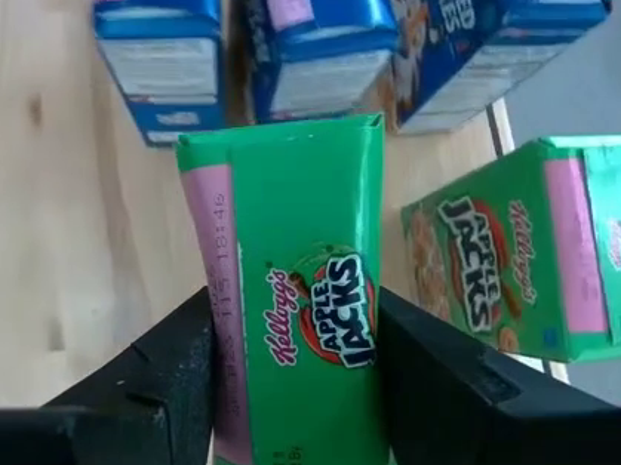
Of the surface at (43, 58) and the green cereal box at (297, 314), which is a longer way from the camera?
The surface at (43, 58).
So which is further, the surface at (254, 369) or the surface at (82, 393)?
The surface at (254, 369).
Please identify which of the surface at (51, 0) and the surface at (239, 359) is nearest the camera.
The surface at (239, 359).
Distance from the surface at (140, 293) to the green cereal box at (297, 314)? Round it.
0.23 m.
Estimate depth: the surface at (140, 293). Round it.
0.29 m.
